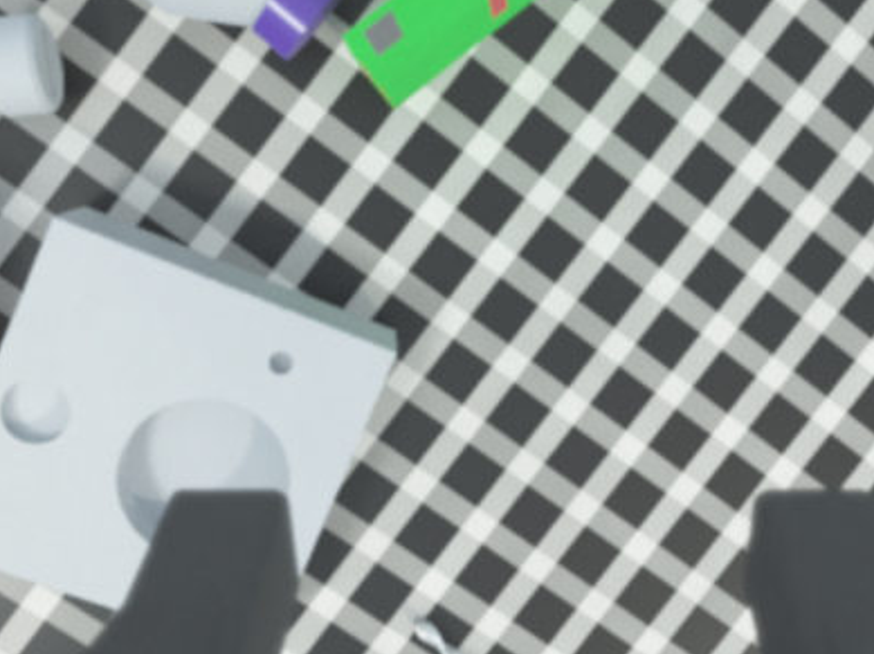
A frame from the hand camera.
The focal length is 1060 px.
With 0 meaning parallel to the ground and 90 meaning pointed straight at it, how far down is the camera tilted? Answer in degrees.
78

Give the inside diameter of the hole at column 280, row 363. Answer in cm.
0.8

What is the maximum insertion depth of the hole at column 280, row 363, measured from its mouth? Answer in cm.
0.4

